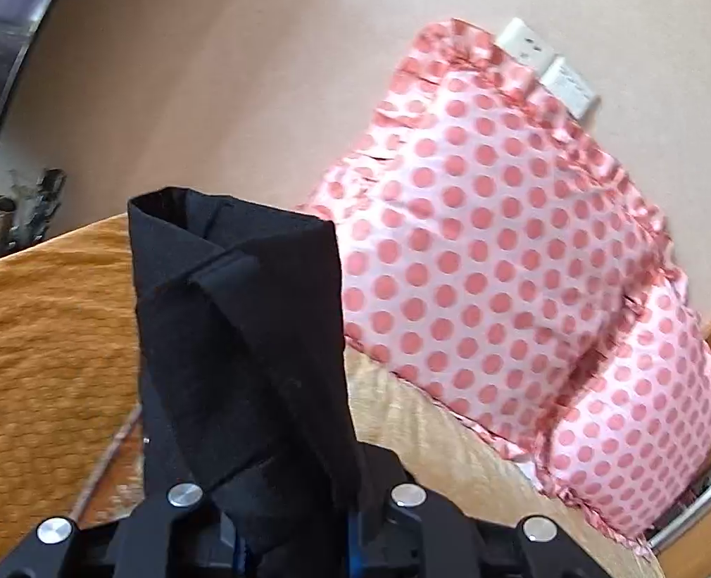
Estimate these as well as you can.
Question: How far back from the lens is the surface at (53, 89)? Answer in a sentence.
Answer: Its depth is about 0.553 meters.

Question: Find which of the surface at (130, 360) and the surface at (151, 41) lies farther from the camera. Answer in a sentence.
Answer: I'd go with the surface at (151, 41).

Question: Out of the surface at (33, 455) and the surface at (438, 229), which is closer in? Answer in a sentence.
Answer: That would be the surface at (33, 455).

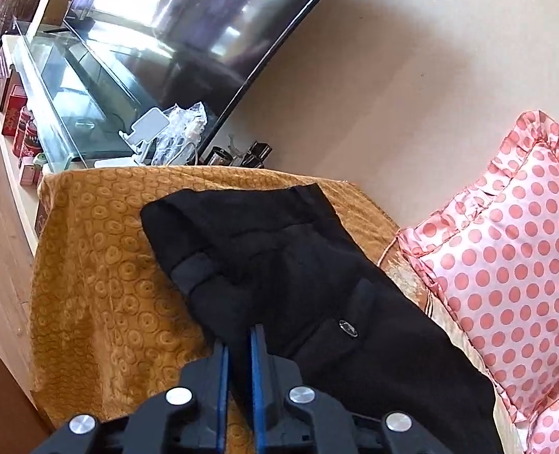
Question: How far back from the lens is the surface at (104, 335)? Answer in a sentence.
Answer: Its depth is about 0.147 meters.

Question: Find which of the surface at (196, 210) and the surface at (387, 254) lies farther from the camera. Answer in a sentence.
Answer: I'd go with the surface at (387, 254).

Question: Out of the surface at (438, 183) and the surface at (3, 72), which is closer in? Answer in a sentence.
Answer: That would be the surface at (438, 183).

